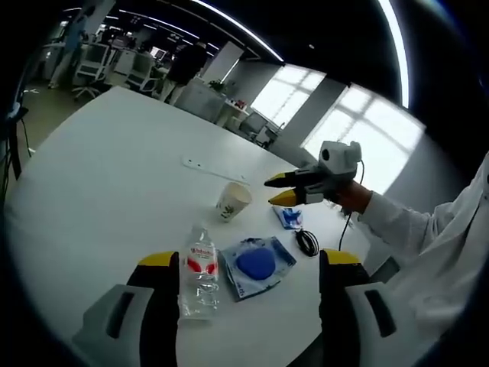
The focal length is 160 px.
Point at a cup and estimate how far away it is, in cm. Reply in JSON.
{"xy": [234, 199], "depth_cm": 34.7}
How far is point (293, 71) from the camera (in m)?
3.542
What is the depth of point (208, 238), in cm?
26.7
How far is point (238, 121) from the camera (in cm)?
320.2
